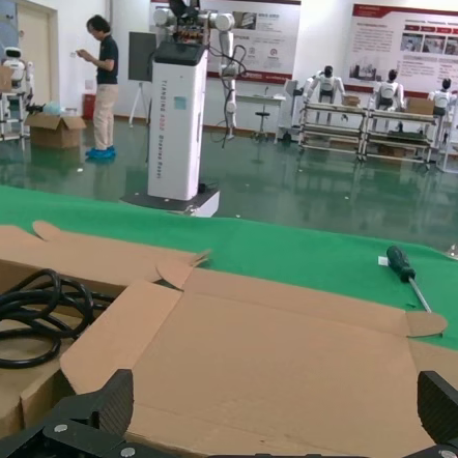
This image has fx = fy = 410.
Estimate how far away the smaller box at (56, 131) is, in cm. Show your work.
Physical size ~ 60.6 cm
Edge pixels: (31, 129), (80, 133)
Apparent size = sqrt((80 - 31)**2 + (133 - 129)**2) = 49 px
Distance from the camera = focal length * physical size / apparent size = 410 * 60.6 / 49 = 507.1 cm
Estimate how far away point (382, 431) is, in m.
0.287
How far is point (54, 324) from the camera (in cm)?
40.7
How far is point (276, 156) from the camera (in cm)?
566.8
